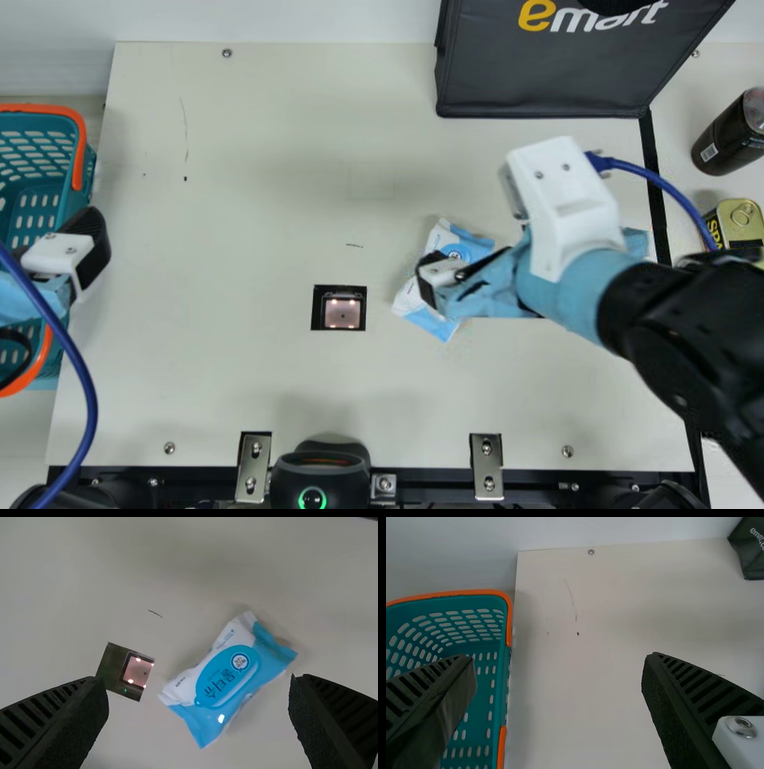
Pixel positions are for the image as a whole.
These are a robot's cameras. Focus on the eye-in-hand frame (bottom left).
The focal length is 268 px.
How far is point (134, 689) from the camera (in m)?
0.348
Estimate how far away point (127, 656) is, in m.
0.353
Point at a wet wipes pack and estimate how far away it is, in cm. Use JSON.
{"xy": [227, 676], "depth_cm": 27.8}
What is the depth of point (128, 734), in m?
0.343
